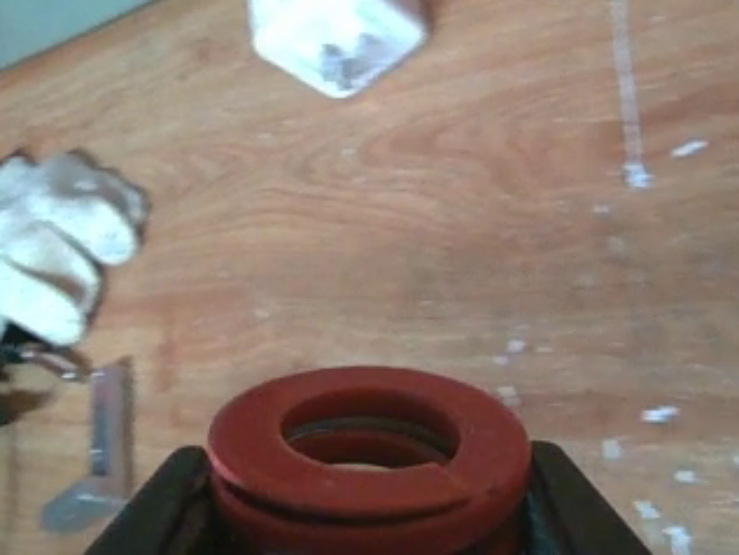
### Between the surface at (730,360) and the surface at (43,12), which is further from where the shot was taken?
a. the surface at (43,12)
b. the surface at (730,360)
a

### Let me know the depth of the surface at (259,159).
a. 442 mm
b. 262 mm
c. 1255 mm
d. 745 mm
a

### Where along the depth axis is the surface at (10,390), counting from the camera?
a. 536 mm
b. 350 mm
a

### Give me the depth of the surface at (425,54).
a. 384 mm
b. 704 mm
a

